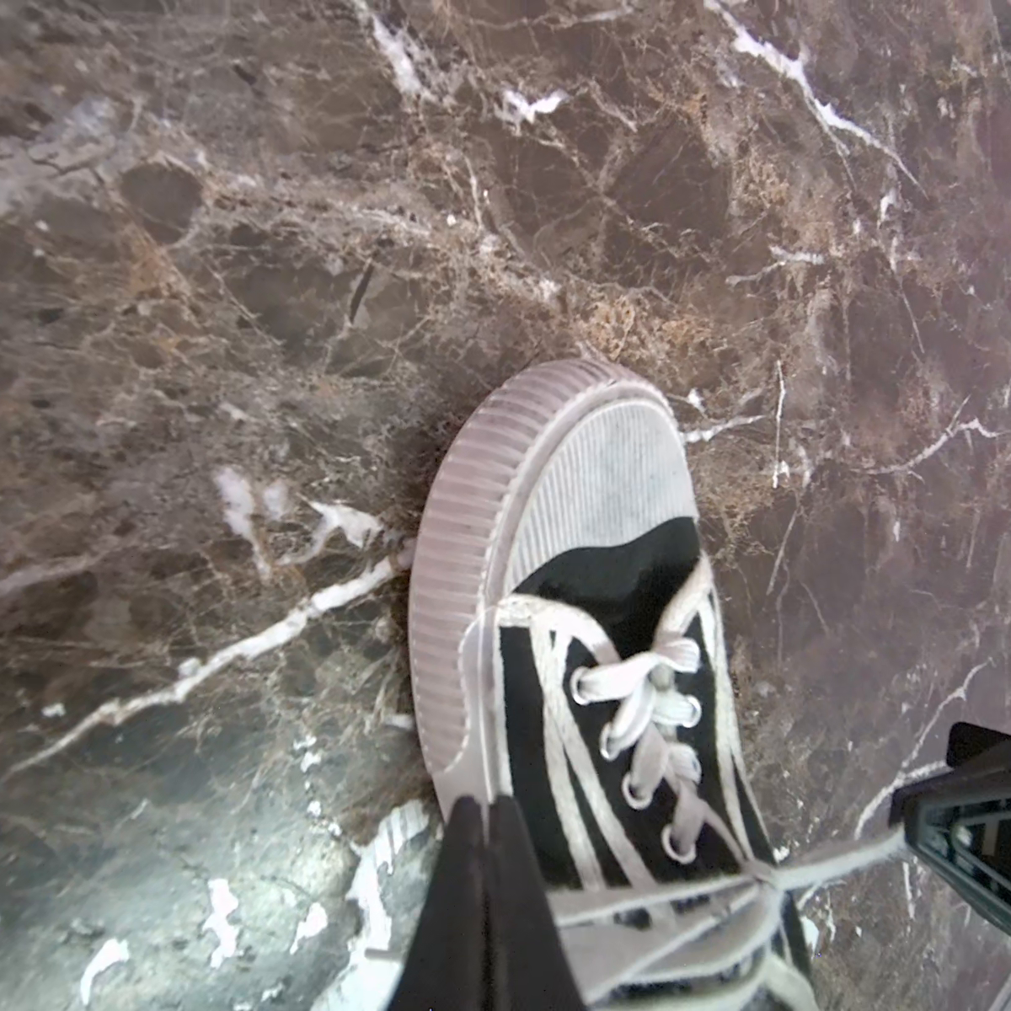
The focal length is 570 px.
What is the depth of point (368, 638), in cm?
15.9
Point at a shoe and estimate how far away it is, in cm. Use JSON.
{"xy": [571, 682], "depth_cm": 14.5}
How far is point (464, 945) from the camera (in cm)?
6.4
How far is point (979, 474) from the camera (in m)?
0.400
